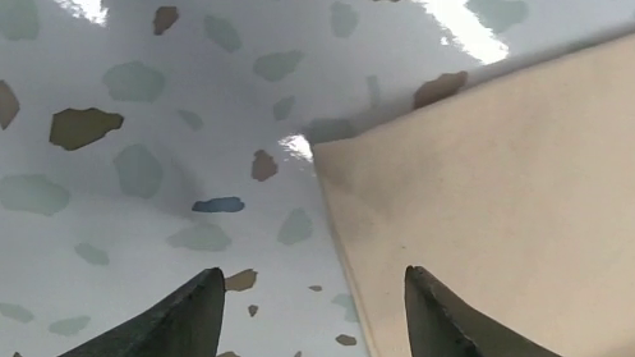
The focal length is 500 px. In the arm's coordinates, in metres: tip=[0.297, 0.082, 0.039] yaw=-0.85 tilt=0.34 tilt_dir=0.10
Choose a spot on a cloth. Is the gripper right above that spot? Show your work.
Cloth: at (569, 192)
Going straight down, the gripper lands at: (301, 219)
Offset right in the picture ≈ 0.105 m
Offset up in the picture ≈ -0.003 m
Picture right, in the arm's axes = (cos(yaw), sin(yaw)) = (cos(-0.85), sin(-0.85)) = (0.660, -0.751)
Picture up, in the arm's axes = (-sin(yaw), cos(yaw)) = (0.751, 0.660)
Move = offset right * picture right + offset up * picture up = 0.105 * (0.660, -0.751) + (-0.003) * (0.751, 0.660) = (0.067, -0.081) m
Target = tip + move = (0.297, 0.082) + (0.067, -0.081) = (0.364, 0.001) m
Distance to move = sqrt(0.067^2 + (-0.081)^2) = 0.105 m
Lined up (within 0.02 m)? 0.105 >= 0.02, so no
